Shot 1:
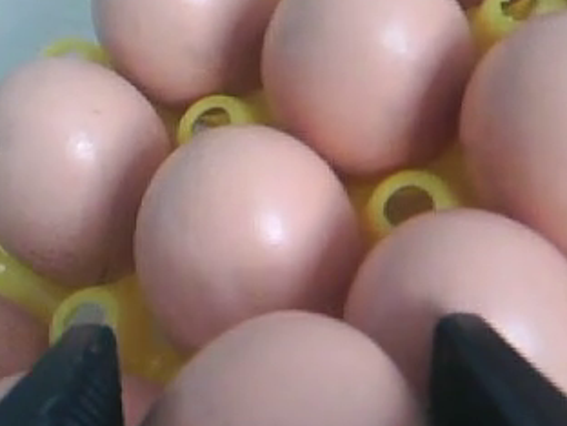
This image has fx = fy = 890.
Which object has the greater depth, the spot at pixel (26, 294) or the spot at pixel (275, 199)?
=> The spot at pixel (26, 294).
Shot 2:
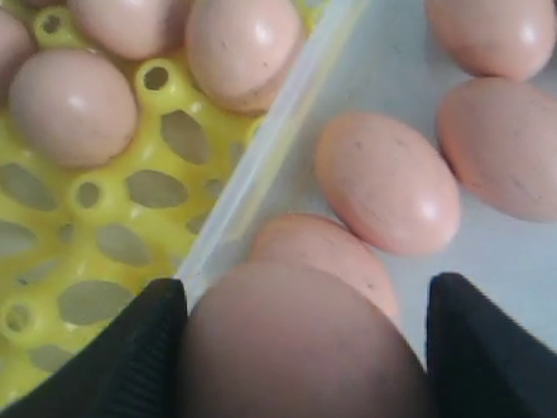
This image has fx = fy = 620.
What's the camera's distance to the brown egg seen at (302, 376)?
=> It's 9.4 cm away.
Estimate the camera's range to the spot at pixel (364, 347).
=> Maybe 9.8 cm.
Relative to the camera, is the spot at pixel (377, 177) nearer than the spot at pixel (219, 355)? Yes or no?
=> No
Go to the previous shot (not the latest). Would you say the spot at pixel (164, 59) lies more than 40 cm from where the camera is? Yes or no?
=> No
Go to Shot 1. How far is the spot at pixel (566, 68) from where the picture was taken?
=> The depth is 13.6 cm.
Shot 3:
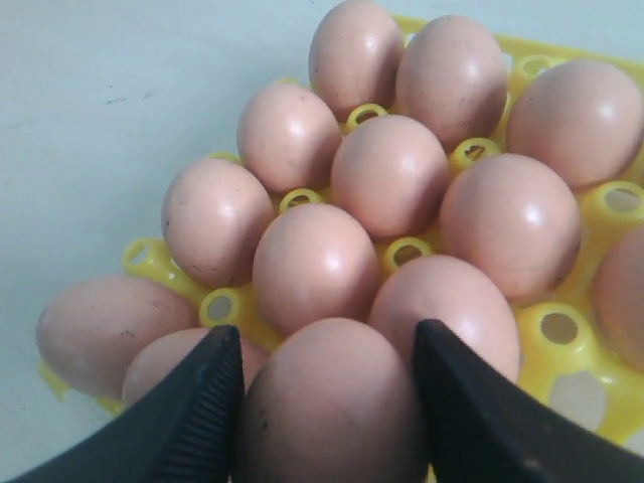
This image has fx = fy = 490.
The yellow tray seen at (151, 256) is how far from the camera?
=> 19.2 cm or so.
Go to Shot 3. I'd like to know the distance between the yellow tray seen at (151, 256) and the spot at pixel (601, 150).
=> Best guess: 15.9 cm.
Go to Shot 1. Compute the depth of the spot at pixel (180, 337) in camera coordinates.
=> Estimated at 15.5 cm.
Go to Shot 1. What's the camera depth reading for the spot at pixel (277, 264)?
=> 14.5 cm or so.
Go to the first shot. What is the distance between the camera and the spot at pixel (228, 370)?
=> It's roughly 10.3 cm from the lens.
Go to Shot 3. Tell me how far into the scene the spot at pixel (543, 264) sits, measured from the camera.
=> It's 13.7 cm away.
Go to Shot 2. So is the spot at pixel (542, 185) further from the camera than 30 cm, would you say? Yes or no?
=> No
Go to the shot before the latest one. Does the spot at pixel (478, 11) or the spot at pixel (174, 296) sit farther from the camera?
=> That would be the spot at pixel (478, 11).
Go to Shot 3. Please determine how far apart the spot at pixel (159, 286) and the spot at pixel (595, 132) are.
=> Straight line: 15.0 cm.
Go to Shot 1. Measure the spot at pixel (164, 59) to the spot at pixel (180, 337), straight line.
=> ~5.9 cm
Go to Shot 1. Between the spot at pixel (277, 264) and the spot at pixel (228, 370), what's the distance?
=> Roughly 4.4 cm in a straight line.
